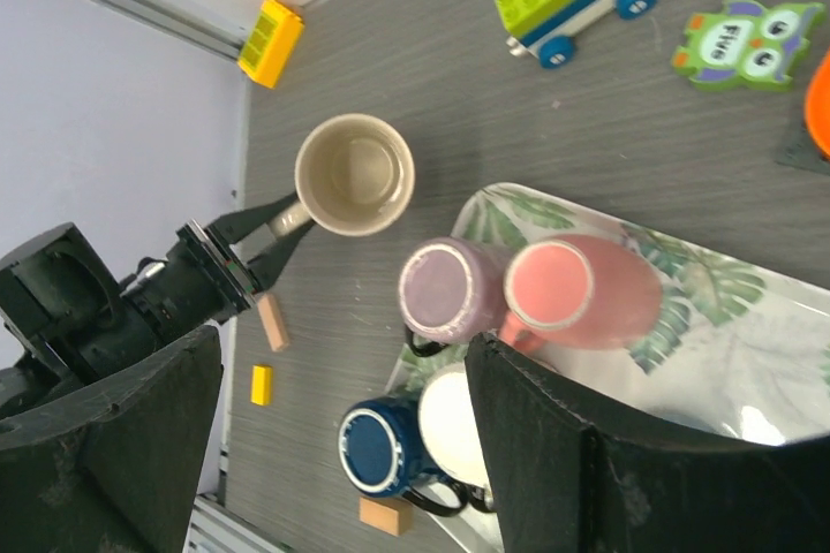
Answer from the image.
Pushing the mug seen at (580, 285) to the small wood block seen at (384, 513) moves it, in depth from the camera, farther
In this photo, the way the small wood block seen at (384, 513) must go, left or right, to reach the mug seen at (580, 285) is right.
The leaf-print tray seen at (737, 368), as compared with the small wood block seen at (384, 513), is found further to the right in the image.
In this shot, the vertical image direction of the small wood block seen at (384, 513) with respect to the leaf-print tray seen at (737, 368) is down.
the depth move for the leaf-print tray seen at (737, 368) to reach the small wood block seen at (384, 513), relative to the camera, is farther
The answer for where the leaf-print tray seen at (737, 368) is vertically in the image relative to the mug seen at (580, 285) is down.
